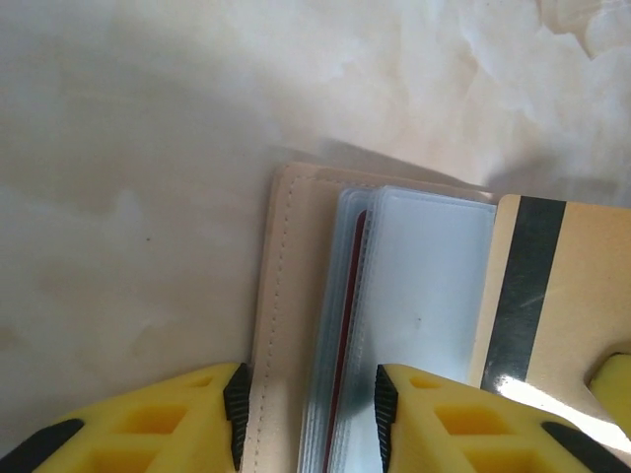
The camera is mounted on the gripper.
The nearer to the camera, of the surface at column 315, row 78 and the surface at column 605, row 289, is the surface at column 315, row 78.
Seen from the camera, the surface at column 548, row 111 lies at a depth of 5.3 inches.
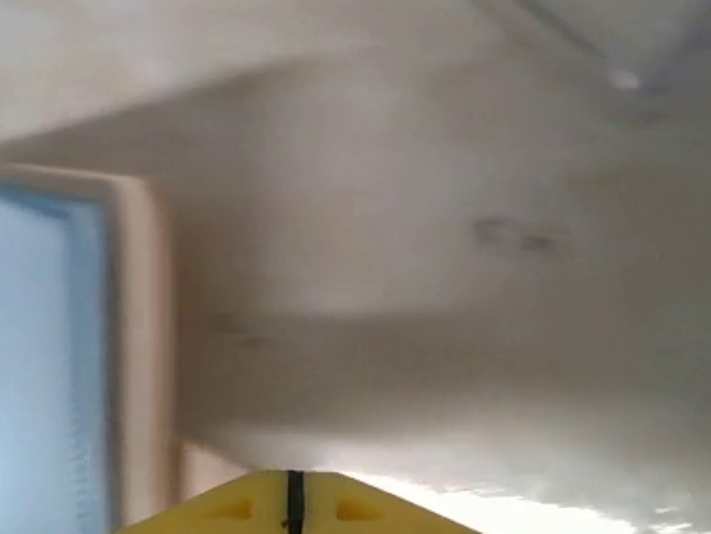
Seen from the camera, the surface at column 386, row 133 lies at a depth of 4.8 inches.
